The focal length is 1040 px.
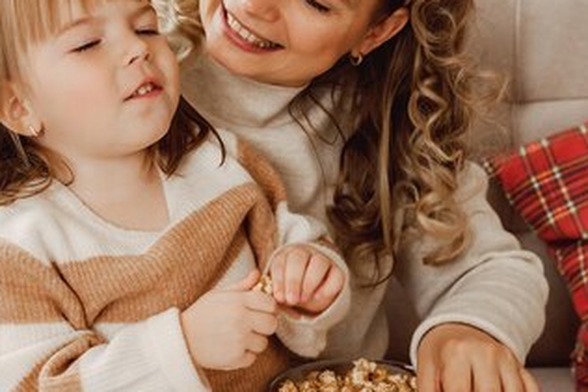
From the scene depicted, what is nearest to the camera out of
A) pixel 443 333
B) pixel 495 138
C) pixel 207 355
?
pixel 207 355

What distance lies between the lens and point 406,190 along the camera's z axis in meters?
1.39

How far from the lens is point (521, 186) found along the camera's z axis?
1.75 metres

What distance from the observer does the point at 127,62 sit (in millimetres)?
1095

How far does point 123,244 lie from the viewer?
1135 millimetres

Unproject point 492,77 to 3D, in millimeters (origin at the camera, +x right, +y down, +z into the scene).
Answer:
(276, -166, 1465)

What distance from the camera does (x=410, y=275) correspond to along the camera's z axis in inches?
57.1

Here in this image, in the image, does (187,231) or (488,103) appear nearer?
(187,231)

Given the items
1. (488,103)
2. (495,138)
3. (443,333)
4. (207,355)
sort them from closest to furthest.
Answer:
(207,355)
(443,333)
(488,103)
(495,138)

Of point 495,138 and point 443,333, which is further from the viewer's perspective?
point 495,138

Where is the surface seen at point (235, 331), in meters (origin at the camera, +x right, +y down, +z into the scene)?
(-0.06, 0.13, 0.99)

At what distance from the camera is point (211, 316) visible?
100cm

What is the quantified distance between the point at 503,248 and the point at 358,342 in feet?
0.77

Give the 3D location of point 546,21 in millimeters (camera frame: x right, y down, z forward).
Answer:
(435, -301, 1821)

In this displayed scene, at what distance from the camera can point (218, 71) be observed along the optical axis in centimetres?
134

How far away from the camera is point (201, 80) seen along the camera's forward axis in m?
1.34

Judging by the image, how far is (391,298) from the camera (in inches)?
71.3

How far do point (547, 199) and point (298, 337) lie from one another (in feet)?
2.37

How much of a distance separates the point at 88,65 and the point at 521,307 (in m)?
0.62

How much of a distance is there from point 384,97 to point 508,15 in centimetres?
51

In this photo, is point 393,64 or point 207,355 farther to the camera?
point 393,64

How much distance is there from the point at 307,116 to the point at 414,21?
18 centimetres

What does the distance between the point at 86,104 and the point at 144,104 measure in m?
0.06
